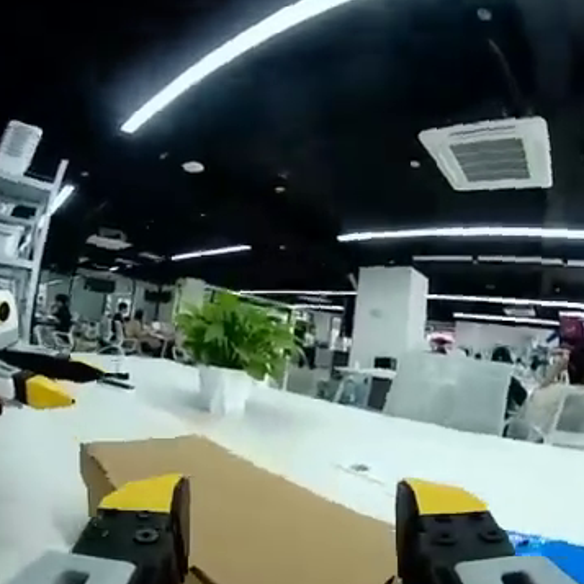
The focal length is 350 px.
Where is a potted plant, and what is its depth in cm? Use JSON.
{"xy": [241, 345], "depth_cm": 89.0}
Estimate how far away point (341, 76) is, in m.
1.831
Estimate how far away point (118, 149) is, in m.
2.917
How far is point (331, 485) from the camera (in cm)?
51.9
